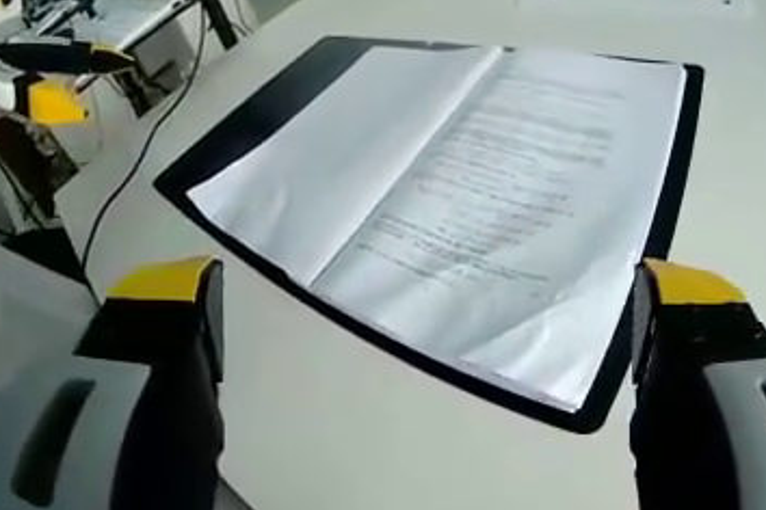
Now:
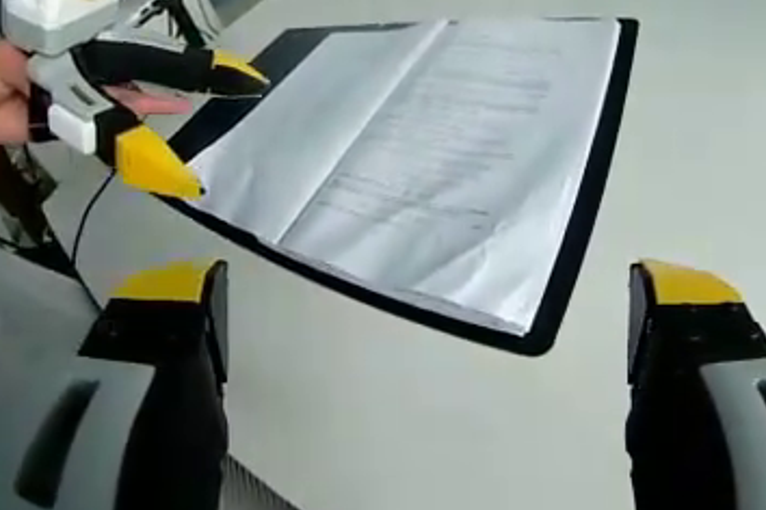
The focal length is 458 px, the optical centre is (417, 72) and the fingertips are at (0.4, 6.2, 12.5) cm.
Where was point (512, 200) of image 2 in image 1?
[573, 267]
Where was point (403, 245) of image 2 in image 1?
[453, 306]
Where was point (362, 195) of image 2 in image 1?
[407, 242]
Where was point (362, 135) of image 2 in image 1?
[408, 171]
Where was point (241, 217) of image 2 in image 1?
[271, 248]
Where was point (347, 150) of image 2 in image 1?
[391, 187]
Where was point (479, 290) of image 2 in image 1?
[534, 365]
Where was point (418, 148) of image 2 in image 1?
[470, 194]
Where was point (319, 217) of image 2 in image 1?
[358, 261]
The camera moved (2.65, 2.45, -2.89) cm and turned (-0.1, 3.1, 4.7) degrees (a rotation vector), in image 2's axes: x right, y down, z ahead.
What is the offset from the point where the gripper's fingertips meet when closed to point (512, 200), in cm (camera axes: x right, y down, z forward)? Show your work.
Match in image 1: (573, 267)
Lens distortion: too large to triangulate
Depth ≈ 26.4 cm
Right of the camera ≈ 5.7 cm
Down from the camera ≈ 7.7 cm
From the fingertips = (right, down, depth) - fingertips = (5.7, 7.7, 26.4) - (0.4, 6.2, 12.5) = (5.3, 1.5, 13.9) cm
Would the fingertips close on that exact spot? no
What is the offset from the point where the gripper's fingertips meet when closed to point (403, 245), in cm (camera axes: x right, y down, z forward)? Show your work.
Match in image 1: (453, 306)
Lens distortion: too large to triangulate
Depth ≈ 26.2 cm
Right of the camera ≈ -0.8 cm
Down from the camera ≈ 10.5 cm
From the fingertips = (right, down, depth) - fingertips = (-0.8, 10.5, 26.2) - (0.4, 6.2, 12.5) = (-1.2, 4.3, 13.7) cm
Would the fingertips close on that exact spot? no
